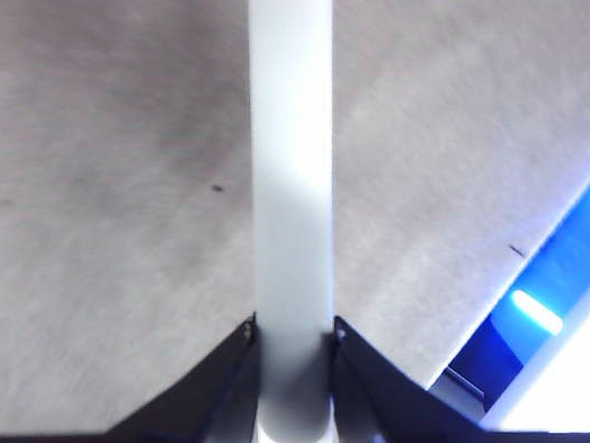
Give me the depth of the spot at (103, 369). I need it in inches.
11.2 inches.

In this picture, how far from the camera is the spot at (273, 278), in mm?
111 millimeters.

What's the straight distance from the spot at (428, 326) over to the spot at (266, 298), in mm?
172 millimeters.

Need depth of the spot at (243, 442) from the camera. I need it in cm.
10.9 centimeters.

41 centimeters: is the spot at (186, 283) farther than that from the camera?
No.

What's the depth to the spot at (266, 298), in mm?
112 millimeters.

